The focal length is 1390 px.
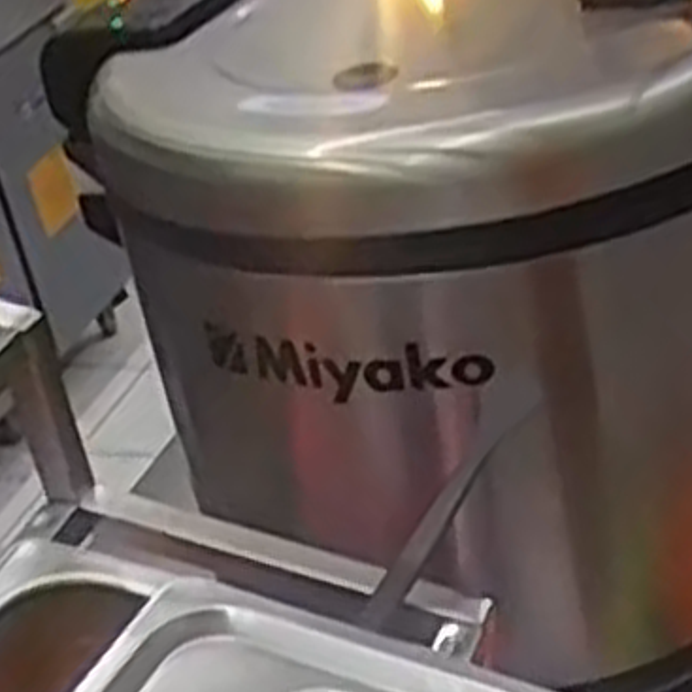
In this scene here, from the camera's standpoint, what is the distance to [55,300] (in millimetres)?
2573

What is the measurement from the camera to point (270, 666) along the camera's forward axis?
0.482 metres

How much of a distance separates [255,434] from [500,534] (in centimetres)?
14.1

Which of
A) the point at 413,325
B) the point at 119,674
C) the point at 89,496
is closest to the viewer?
the point at 119,674

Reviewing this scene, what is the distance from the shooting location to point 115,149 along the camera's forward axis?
0.707 meters

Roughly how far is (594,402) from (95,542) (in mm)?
277

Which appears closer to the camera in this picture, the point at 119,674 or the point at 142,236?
the point at 119,674

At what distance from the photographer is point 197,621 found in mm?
489

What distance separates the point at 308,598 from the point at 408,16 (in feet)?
2.068

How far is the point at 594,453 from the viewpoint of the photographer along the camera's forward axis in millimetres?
725

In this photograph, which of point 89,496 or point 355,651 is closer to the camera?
point 355,651

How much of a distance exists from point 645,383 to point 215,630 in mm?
311

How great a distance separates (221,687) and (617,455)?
32.1 centimetres

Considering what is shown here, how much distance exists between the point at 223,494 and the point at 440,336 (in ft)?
0.528

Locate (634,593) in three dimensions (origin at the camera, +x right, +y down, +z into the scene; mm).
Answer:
(160, 137, 755)

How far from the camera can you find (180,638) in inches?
19.18

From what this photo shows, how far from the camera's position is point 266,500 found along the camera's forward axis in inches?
29.92

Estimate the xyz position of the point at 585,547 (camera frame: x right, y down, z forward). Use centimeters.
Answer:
(12.9, 10.9, 74.2)

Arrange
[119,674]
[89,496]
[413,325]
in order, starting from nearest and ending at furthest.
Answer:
[119,674]
[89,496]
[413,325]

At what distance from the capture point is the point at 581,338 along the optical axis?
0.686m

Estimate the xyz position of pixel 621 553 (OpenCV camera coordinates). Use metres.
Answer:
(0.150, 0.113, 0.748)

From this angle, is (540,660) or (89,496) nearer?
(89,496)

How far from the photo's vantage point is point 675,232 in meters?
0.658
